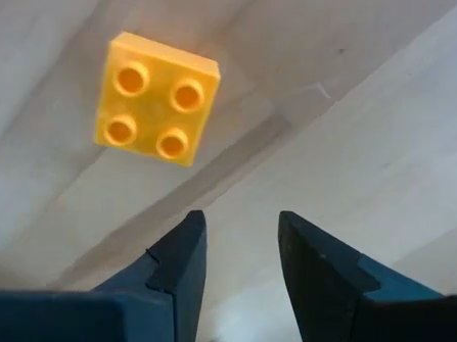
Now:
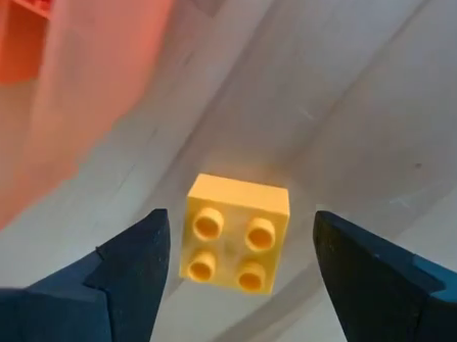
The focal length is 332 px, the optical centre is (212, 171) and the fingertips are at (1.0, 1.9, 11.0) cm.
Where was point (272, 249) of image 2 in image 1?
[199, 111]
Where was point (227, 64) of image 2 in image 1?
out of view
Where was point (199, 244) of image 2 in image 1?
[120, 100]
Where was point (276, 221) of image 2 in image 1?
[205, 83]
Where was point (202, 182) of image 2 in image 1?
[128, 37]
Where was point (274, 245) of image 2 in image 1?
[201, 107]
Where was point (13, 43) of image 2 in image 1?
out of view
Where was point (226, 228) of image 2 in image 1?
[152, 84]
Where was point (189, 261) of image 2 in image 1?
[107, 121]
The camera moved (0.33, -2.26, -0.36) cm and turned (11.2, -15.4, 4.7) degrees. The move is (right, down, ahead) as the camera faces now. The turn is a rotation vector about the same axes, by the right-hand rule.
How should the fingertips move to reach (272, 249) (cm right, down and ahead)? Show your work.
Match in image 1: (199, 111)
Lens distortion: small
With the camera's turn undone = (199, 111) rotated by (-11.2, 15.4, -4.7) degrees = (287, 174)
Disparity in y = 174 - 249 = -75 px
Pixels from centre = 174 - 171 = 3 px
Depth = (focal length × move down - pixels from centre × move ahead) / disparity = (332 × (-2.26) - 3 × (-0.36)) / (-75) = (-750.32 - (-1.08)) / (-75) = -749.24 / (-75) = 10.0 cm
Right of the camera = (x - centre x) × depth / focal length = (272 - 212) × 10.0 / 332 = 1.8 cm
Down from the camera = (y - centre y) × depth / focal length = (249 - 171) × 10.0 / 332 = 2.3 cm
From the fingertips = (right, down, depth) - fingertips = (1.8, 2.3, 10.0) - (1.0, 1.9, 11.0) = (0.8, 0.4, -1.0) cm
Between the fingers? yes
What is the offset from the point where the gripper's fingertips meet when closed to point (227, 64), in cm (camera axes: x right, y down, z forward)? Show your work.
Match in image 1: out of view, so can't triangulate
Estimated depth ≈ 10.7 cm
Right of the camera = (x - centre x) × depth / focal length = (227 - 212) × 10.7 / 332 = 0.5 cm
Down from the camera = (y - centre y) × depth / focal length = (64 - 171) × 10.7 / 332 = -3.4 cm
From the fingertips = (right, down, depth) - fingertips = (0.5, -3.4, 10.7) - (1.0, 1.9, 11.0) = (-0.5, -5.3, -0.3) cm
Between the fingers? no
